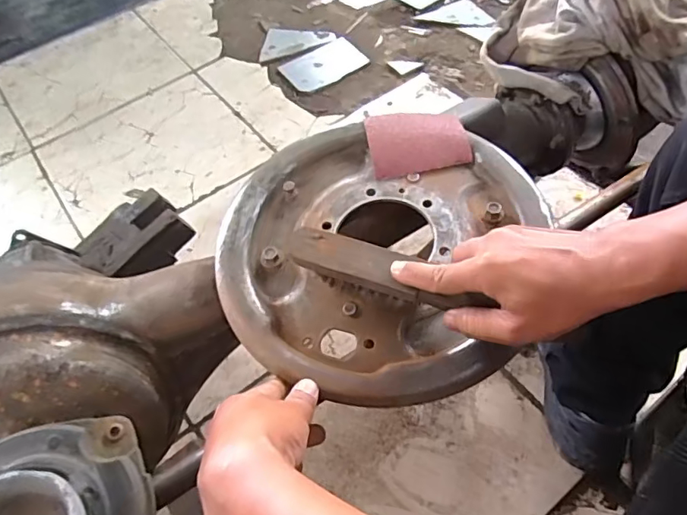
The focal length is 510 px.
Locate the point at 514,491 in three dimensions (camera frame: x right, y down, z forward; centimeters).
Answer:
(22.2, 30.3, 64.3)

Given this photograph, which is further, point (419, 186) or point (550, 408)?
point (550, 408)

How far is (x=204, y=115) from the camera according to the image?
3.710 feet

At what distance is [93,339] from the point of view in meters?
0.425

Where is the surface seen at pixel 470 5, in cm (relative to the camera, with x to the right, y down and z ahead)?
(31.1, -61.4, 122.0)

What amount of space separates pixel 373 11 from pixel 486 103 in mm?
866

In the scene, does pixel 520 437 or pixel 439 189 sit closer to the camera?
pixel 439 189

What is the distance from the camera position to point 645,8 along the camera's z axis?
1.549ft

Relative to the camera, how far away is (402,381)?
38.4cm

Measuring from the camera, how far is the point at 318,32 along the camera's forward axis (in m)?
1.263

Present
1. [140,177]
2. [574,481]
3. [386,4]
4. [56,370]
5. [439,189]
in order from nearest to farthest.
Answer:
[56,370]
[439,189]
[574,481]
[140,177]
[386,4]

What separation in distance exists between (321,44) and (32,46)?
708 mm

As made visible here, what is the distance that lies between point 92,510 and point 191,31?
48.37 inches

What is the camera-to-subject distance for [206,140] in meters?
1.082

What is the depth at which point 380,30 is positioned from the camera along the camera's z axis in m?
1.239

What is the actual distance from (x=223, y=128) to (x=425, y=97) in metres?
0.437

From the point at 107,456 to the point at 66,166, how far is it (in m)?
0.876

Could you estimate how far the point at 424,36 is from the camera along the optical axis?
1.202 m

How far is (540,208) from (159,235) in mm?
478

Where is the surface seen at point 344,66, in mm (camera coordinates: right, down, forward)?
(5, -437, 1168)

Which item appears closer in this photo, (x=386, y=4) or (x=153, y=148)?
(x=153, y=148)

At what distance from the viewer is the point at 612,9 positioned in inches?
19.28

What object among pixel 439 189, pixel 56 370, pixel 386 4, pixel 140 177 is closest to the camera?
pixel 56 370
